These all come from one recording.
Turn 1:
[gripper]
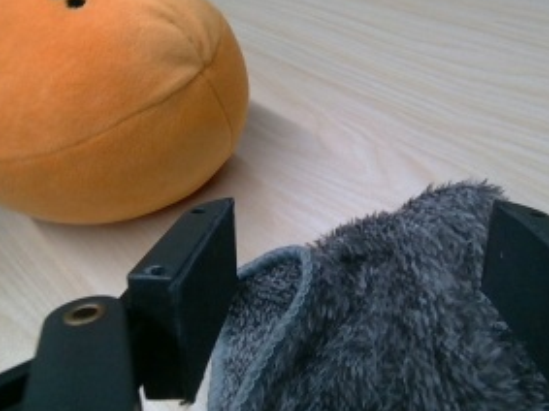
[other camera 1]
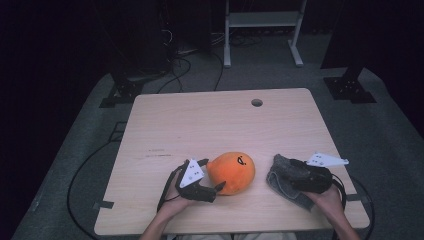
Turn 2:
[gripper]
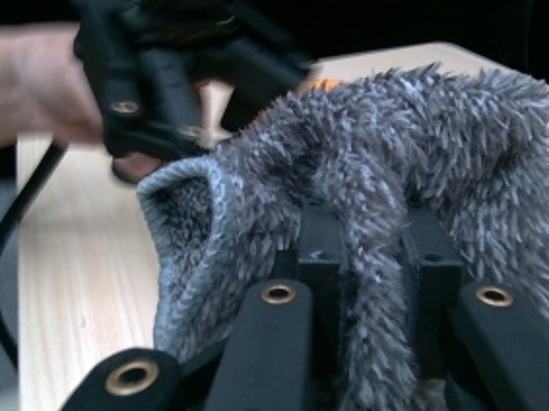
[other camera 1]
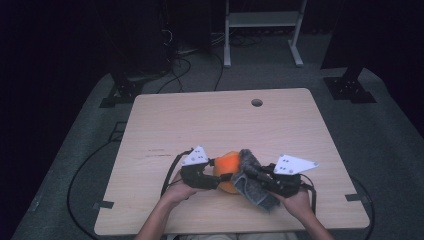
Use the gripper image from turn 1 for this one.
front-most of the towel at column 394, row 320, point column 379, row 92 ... the towel at column 394, row 320
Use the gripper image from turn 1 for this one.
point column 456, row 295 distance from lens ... 123 mm
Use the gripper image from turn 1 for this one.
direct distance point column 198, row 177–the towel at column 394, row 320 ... 110 mm
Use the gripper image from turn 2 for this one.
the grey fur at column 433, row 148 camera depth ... 88 mm
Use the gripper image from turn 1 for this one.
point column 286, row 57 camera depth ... 305 mm
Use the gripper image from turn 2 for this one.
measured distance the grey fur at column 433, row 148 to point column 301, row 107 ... 30 mm
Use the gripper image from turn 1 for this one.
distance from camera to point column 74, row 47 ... 154 mm
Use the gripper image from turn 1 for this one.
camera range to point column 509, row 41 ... 274 mm
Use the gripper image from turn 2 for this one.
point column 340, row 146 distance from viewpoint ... 86 mm
